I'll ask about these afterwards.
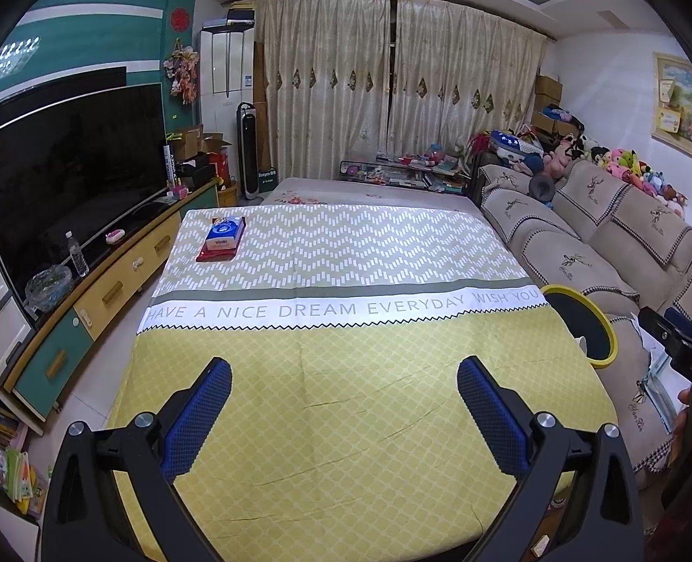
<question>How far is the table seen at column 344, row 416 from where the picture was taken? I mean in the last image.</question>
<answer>It's roughly 233 mm from the lens.</answer>
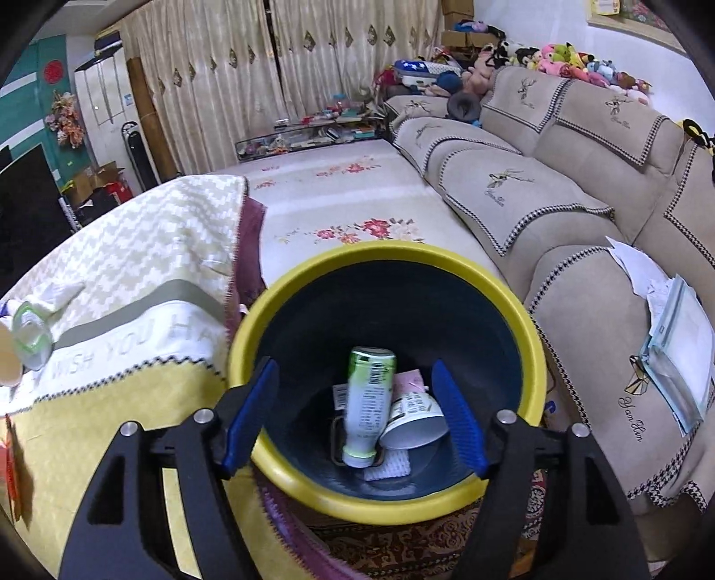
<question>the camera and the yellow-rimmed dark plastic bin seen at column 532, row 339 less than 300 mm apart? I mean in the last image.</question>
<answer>Yes</answer>
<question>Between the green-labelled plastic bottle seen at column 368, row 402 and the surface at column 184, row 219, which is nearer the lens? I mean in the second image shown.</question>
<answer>The surface at column 184, row 219, by the look of it.</answer>
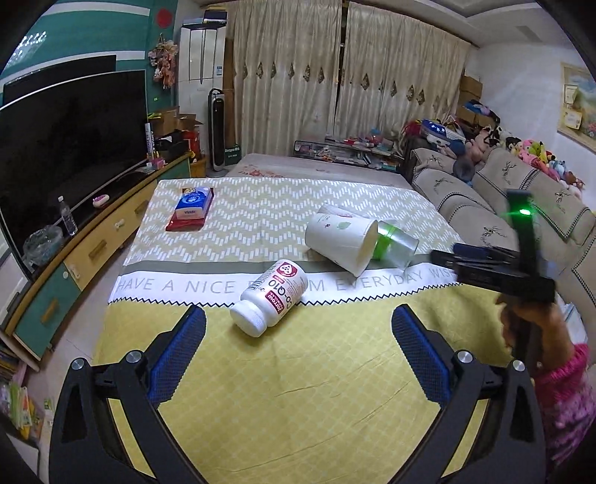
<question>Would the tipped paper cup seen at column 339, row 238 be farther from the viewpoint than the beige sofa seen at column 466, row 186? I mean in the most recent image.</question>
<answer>No</answer>
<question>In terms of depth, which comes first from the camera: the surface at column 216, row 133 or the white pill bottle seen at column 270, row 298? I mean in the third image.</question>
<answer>The white pill bottle seen at column 270, row 298 is closer.</answer>
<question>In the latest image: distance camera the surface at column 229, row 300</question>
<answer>It's 254 mm away.</answer>
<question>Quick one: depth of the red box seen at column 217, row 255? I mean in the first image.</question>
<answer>420 mm.</answer>
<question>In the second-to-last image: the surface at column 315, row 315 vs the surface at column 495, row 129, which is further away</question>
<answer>The surface at column 495, row 129 sits farther back.</answer>
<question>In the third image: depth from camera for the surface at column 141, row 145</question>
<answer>Close to 1456 mm.</answer>
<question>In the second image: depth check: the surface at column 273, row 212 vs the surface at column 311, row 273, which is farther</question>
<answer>The surface at column 273, row 212 is more distant.</answer>
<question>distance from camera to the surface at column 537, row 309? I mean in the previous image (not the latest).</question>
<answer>Around 613 mm.</answer>
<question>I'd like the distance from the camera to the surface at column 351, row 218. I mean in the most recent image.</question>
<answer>Close to 299 mm.</answer>
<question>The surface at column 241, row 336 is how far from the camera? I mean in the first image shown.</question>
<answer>Approximately 298 mm.</answer>
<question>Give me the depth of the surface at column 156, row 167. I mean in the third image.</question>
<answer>Maybe 1474 mm.</answer>
